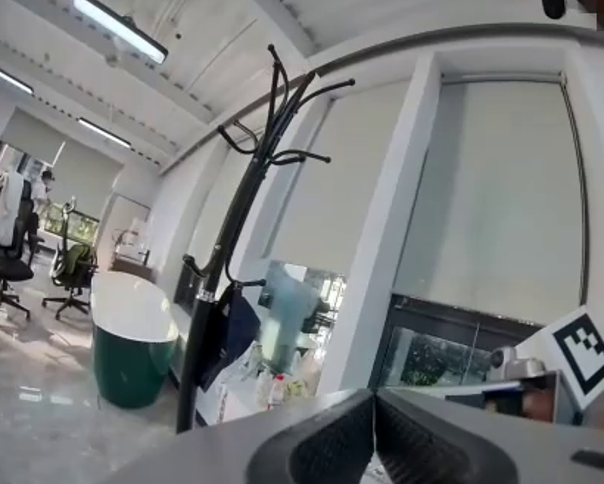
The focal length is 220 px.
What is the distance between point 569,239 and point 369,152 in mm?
1095

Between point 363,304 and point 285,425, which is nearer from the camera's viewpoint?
point 285,425

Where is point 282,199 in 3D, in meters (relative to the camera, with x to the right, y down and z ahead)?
(-0.140, -0.288, 1.585)

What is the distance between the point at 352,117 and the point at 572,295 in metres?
1.637

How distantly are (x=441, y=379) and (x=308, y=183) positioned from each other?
4.418 feet

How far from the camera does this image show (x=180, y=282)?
2.753 meters

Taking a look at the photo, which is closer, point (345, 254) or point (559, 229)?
point (559, 229)

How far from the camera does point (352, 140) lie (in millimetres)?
1378

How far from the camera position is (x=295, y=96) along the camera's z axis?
26.86 inches

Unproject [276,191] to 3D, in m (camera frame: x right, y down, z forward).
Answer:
(-0.178, -0.342, 1.555)

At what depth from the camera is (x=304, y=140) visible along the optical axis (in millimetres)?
1667

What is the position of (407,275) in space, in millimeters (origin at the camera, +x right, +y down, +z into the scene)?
(440, 135, 857)

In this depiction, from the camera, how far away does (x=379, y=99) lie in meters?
1.398

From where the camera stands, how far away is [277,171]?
1555 millimetres

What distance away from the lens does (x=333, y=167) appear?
4.543ft

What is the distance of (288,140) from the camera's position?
163.5 cm

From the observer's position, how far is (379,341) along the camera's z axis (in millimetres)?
854

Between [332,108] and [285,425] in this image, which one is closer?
[285,425]

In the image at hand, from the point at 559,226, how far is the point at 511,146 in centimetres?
45.9

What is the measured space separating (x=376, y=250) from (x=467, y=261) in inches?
14.91

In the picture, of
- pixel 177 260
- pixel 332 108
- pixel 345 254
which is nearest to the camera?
pixel 345 254

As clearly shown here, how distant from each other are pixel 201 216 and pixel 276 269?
1.599m

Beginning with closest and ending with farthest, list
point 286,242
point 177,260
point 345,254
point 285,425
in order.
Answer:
point 285,425, point 345,254, point 286,242, point 177,260
